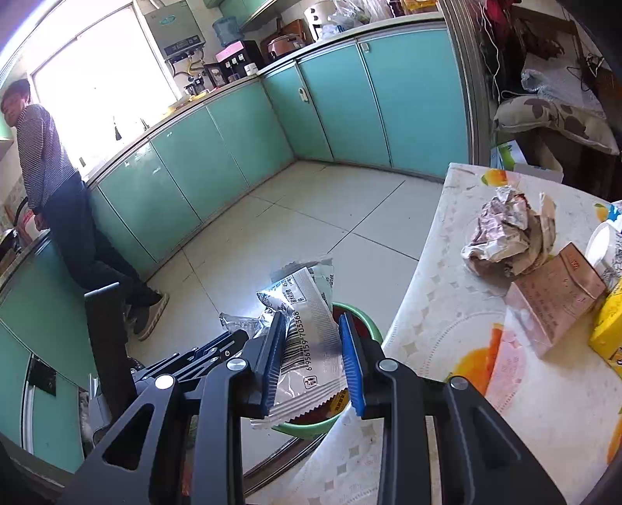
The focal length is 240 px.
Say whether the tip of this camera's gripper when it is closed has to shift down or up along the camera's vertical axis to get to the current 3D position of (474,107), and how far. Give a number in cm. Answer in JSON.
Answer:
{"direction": "up", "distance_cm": 45.2}

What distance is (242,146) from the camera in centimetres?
140.4

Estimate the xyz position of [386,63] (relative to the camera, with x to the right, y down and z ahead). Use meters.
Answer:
(0.300, -0.805, 0.678)

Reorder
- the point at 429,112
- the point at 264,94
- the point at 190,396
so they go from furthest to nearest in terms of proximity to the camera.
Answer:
the point at 264,94, the point at 429,112, the point at 190,396

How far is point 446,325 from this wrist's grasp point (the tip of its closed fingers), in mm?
95

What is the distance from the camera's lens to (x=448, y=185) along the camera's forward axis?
9.51 inches

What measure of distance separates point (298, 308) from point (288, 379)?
35mm

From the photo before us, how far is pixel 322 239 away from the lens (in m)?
0.975

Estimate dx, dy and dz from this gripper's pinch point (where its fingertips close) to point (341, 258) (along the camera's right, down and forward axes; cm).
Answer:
(10.7, -5.0, 73.4)

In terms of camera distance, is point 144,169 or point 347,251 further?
point 144,169

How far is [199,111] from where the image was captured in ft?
3.673

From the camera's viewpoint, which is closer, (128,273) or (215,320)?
(215,320)

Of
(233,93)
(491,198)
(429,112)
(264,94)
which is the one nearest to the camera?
(491,198)

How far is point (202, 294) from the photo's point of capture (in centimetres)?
100.9

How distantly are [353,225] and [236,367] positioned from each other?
93.8 cm

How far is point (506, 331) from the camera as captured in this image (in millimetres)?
120

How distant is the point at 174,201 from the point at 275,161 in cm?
76.3

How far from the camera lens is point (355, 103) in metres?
0.955

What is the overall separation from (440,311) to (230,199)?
5.154 ft

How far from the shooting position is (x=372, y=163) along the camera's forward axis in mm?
1195

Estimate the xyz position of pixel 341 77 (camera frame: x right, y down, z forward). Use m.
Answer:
(0.142, -0.879, 0.883)

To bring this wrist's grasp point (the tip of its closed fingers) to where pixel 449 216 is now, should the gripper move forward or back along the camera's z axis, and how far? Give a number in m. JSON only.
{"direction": "forward", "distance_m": 0.081}

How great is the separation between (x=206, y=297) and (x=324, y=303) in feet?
3.279

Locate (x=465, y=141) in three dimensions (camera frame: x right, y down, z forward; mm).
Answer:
(599, -471, 701)

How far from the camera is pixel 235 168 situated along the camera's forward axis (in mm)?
1440

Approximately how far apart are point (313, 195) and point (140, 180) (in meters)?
1.026

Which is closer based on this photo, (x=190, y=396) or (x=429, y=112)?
(x=190, y=396)
